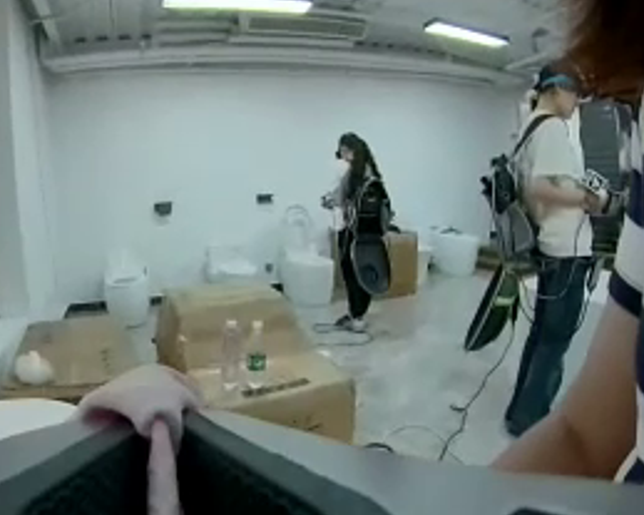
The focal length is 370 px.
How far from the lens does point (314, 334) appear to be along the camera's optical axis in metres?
2.96

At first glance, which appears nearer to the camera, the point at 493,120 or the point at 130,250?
the point at 130,250

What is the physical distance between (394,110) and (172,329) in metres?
4.04

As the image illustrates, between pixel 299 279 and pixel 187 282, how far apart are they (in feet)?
3.73

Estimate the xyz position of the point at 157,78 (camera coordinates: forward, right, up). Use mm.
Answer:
(3265, -1531, 1832)

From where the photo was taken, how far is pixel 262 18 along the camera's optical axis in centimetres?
311.3

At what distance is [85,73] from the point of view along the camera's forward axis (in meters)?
2.89

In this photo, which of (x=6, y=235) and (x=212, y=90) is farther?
(x=212, y=90)

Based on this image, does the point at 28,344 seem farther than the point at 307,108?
No

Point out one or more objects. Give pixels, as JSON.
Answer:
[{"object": "cloth", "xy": [155, 411]}]

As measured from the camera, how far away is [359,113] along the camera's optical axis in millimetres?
4392

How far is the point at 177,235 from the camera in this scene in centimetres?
358.9

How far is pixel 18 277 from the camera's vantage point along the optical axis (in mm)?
1757

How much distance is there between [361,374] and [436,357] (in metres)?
0.57

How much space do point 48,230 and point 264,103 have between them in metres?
2.59

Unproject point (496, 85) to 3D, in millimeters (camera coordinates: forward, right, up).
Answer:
(5464, 2678, 2383)

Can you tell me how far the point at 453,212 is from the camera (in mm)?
5178

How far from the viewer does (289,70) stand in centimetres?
393.9
